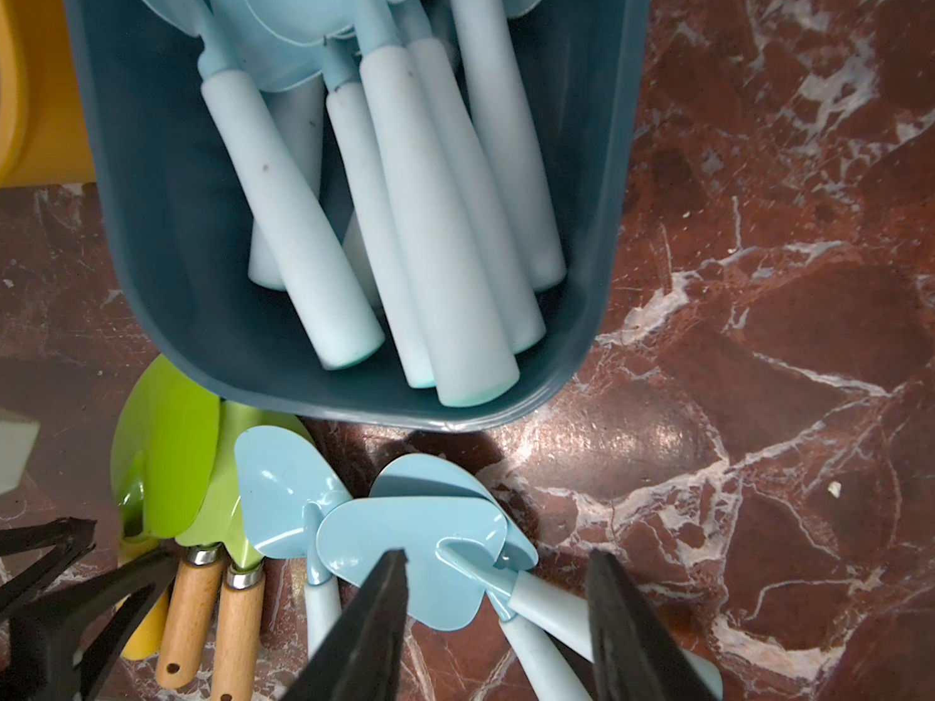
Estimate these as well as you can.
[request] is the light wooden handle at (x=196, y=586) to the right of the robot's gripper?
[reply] no
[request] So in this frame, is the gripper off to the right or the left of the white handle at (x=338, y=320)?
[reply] right
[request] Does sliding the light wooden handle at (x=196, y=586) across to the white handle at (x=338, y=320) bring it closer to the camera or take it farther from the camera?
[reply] closer
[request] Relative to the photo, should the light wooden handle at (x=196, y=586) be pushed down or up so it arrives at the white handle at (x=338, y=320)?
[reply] up
